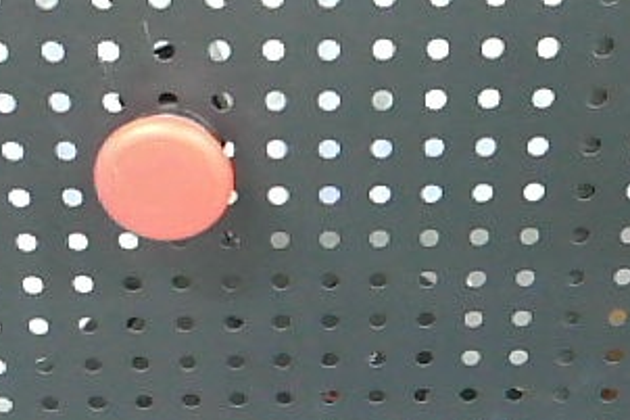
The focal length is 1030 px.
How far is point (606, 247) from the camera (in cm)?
32.6
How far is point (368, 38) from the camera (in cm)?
29.4
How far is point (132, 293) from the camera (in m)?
0.330
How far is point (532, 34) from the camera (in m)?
0.293
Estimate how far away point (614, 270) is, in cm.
32.9
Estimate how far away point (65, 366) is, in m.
0.342
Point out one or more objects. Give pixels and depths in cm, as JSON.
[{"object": "black perforated pegboard panel", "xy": [537, 38], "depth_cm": 29.4}]
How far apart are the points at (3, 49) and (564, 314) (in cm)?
19.4
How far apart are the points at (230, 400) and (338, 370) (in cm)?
3.9
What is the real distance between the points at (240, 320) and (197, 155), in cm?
7.4
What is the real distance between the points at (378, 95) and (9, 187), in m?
0.115
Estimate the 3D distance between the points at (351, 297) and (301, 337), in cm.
2.3
